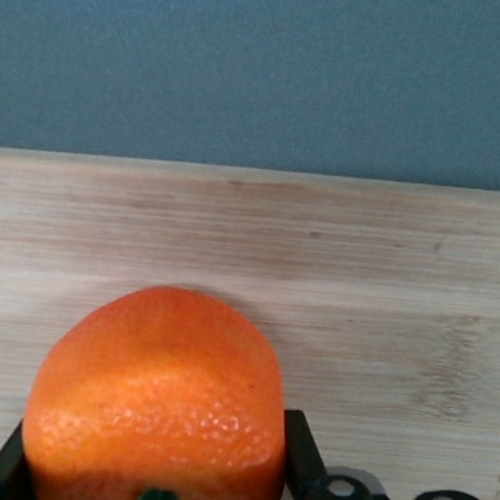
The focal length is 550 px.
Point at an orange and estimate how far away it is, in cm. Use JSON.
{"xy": [154, 424], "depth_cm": 12.0}
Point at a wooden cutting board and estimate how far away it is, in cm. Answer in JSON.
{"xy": [456, 331], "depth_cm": 16.6}
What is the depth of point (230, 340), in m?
0.14
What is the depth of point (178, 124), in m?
0.16
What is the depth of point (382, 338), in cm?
16.7
